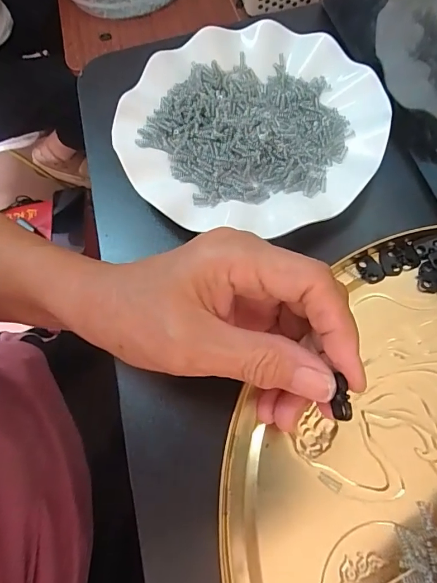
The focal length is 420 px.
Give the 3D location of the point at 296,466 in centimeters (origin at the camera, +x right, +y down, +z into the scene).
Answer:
(7.2, 15.4, 41.3)

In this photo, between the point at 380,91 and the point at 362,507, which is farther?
the point at 380,91

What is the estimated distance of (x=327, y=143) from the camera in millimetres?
280

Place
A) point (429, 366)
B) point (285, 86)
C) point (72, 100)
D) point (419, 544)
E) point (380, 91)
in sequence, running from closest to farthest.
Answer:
point (419, 544) → point (429, 366) → point (380, 91) → point (285, 86) → point (72, 100)

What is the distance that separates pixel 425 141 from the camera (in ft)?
0.850

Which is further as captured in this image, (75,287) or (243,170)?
(243,170)

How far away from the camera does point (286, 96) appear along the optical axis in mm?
293

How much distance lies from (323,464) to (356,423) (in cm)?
2.7

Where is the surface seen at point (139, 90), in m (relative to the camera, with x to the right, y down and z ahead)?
(-0.059, -0.152, 0.299)

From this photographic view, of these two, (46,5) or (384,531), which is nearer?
(384,531)

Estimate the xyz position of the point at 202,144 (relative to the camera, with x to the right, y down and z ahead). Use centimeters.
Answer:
(-1.1, -10.5, 28.8)

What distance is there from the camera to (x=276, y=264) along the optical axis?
0.169 m

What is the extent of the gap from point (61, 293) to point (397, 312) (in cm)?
18.9

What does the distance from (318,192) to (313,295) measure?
12.3 centimetres

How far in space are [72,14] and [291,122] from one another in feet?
1.918

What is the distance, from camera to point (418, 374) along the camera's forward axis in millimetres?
239

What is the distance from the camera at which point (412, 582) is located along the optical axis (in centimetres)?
21.2

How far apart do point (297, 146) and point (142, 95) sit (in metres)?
0.122

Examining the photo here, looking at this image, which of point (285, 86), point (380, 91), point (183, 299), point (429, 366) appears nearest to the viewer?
point (183, 299)

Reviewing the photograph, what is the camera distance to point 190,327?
0.177 meters

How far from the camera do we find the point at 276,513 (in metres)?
0.409

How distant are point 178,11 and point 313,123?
586mm

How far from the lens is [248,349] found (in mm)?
179
